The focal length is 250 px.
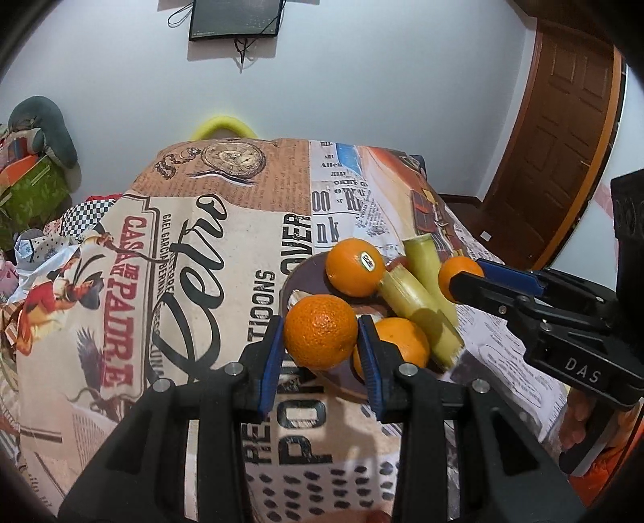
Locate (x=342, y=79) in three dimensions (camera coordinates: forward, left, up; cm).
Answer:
(102.1, -10.3, 91.7)

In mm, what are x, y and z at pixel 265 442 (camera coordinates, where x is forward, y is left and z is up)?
(152, 45, -145)

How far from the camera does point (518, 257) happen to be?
1.542 m

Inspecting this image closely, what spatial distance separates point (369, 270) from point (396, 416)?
0.186 meters

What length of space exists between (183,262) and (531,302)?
30.9cm

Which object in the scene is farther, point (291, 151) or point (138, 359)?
point (291, 151)

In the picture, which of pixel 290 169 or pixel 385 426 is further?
pixel 290 169

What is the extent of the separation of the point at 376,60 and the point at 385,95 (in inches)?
8.63

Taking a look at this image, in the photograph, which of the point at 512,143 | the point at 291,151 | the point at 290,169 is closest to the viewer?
the point at 290,169

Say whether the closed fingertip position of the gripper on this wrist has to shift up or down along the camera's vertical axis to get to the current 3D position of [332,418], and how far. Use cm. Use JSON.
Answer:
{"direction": "down", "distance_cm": 9.9}

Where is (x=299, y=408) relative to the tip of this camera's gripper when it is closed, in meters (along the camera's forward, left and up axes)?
(0.050, 0.019, -0.090)

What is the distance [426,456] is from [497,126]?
7.584 ft

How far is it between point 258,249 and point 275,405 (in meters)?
0.194

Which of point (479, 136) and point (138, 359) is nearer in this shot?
point (138, 359)

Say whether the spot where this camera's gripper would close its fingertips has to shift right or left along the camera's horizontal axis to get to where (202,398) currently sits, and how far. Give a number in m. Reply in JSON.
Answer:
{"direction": "left", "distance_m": 0.036}

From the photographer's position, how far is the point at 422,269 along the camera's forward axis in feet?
0.796

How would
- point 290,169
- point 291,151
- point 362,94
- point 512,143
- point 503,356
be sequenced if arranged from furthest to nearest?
point 512,143
point 362,94
point 291,151
point 290,169
point 503,356

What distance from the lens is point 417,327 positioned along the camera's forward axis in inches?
7.64

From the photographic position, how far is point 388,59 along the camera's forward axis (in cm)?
97.2

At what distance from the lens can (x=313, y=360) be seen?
10.2 cm

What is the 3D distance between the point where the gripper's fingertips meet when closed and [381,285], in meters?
0.116

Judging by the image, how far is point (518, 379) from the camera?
0.209 meters

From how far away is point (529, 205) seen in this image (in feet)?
4.757

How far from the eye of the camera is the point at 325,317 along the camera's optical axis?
0.347ft

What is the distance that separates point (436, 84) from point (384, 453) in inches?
67.14

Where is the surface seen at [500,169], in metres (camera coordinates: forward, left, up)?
(1.633, -1.538, 0.773)

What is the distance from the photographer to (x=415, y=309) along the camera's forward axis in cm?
21.1
